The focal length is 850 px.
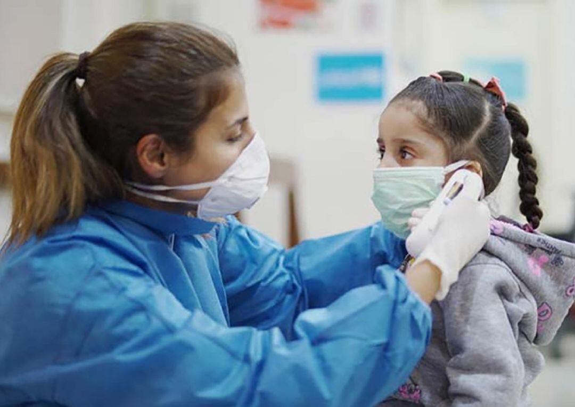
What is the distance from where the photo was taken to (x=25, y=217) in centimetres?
118

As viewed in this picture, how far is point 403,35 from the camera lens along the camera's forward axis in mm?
4750

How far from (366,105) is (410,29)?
1.53 meters

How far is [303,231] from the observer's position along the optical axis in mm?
3645

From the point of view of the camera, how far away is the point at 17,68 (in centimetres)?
285

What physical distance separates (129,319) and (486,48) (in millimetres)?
5542

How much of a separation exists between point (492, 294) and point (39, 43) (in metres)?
2.18

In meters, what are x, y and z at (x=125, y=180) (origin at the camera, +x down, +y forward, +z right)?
(-0.03, 1.25, -0.24)

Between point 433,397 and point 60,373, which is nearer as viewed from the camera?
point 60,373

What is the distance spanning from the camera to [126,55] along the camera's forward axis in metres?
1.17

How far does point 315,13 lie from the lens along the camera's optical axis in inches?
146

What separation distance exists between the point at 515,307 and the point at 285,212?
254cm

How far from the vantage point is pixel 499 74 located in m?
6.21

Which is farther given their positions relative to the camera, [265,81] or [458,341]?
[265,81]

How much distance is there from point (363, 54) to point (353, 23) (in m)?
0.14

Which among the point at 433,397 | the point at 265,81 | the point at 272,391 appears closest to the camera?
the point at 272,391

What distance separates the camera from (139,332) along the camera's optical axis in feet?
3.44

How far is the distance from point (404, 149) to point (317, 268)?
0.34 meters

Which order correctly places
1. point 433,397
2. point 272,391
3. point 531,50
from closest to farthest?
point 272,391
point 433,397
point 531,50

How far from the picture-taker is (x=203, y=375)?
1.04 m

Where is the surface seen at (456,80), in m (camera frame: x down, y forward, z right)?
(-0.20, 1.38, 0.27)

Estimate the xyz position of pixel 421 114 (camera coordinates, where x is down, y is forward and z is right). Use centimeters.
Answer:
(-14, 130, 21)

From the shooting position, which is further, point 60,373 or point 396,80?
point 396,80
